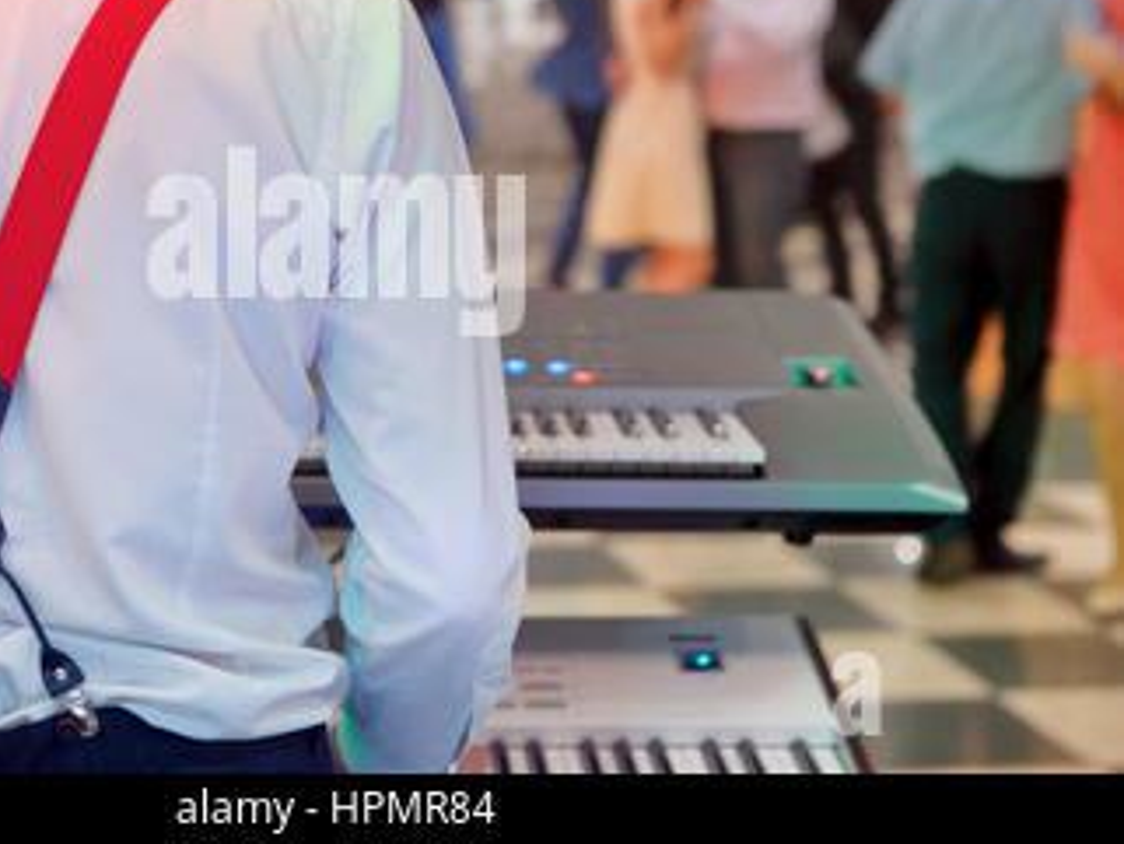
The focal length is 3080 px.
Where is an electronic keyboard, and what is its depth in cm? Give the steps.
Pixel: (709, 418)
Endpoints: (316, 439), (940, 446)
Size in the image = √((940 - 316)² + (446 - 439)²) = 624 px
Actual size ≈ 52.4 cm
Distance = focal length × actual size / size in the image = 3080 × 52.4 / 624 = 258.6 cm
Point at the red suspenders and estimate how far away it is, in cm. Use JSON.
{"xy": [15, 253], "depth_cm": 192.0}
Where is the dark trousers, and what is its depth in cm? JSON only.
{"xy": [43, 747], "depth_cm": 198.9}
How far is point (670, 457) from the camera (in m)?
2.479
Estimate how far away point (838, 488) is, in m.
2.480
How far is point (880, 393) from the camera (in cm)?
264.3
